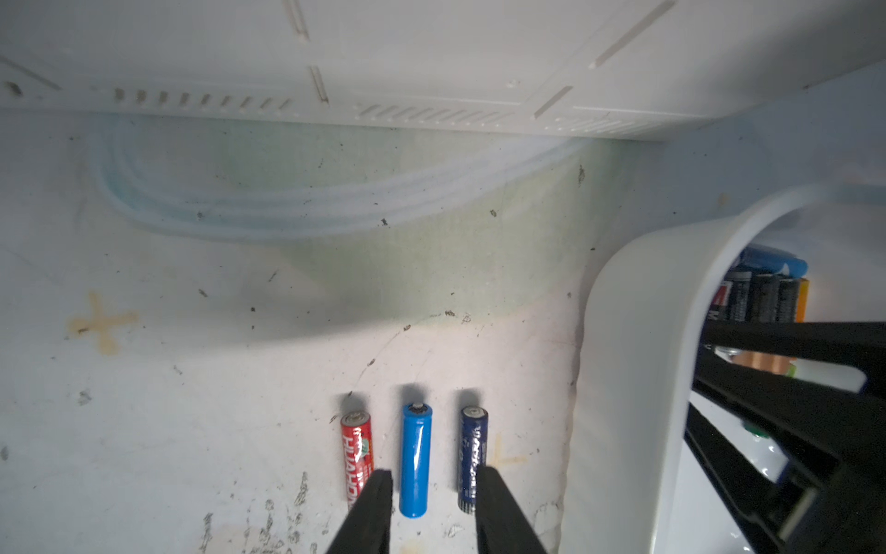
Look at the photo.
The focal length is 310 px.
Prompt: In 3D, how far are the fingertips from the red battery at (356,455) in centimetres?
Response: 6

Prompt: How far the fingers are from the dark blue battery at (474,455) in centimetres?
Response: 6

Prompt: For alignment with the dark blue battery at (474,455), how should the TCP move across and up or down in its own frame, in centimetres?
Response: right by 2, down by 4

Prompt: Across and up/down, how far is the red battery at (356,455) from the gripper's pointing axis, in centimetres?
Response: left by 3, down by 3

